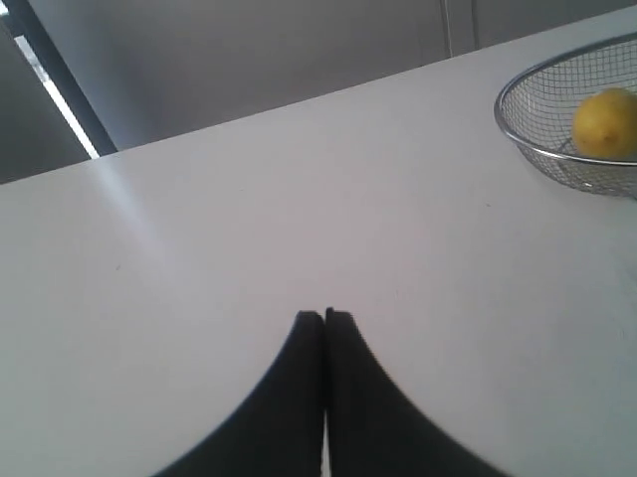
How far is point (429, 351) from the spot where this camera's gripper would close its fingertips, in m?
0.224

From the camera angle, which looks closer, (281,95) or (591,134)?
(591,134)

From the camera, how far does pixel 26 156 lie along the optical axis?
0.937m

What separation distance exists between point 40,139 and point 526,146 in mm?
875

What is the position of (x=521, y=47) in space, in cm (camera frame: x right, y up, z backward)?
(29.2, 24.3, -70.8)

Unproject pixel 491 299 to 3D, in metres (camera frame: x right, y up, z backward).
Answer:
(0.122, -0.059, -0.346)

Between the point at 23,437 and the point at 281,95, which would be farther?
the point at 281,95

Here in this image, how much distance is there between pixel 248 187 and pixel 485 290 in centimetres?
31.1

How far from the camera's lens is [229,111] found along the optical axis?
969mm

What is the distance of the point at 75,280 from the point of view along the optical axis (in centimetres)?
50.6

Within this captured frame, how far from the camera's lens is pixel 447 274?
37.6 centimetres

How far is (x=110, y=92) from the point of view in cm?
92.8

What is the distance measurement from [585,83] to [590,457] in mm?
355

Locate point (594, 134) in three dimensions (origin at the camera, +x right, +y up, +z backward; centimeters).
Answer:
(22.1, 6.5, -39.4)

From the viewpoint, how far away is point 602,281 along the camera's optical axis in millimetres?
334

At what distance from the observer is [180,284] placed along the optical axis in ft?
1.488

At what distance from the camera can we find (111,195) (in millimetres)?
654

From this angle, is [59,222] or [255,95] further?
[255,95]

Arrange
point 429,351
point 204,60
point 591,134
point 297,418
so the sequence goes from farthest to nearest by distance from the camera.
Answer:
point 204,60
point 591,134
point 429,351
point 297,418

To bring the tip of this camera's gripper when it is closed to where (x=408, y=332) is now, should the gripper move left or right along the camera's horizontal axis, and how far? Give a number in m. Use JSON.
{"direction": "right", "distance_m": 0.062}

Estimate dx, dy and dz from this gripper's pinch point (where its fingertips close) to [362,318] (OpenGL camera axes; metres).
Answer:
(0.032, -0.044, -0.242)

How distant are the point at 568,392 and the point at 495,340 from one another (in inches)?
2.02

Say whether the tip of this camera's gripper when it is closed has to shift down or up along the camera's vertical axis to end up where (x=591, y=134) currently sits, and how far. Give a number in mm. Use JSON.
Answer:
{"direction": "up", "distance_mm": 97}

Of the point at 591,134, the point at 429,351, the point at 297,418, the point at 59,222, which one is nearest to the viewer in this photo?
the point at 297,418

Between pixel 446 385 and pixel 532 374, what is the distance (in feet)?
0.166

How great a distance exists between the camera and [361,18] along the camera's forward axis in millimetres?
898

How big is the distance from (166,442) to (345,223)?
0.236m
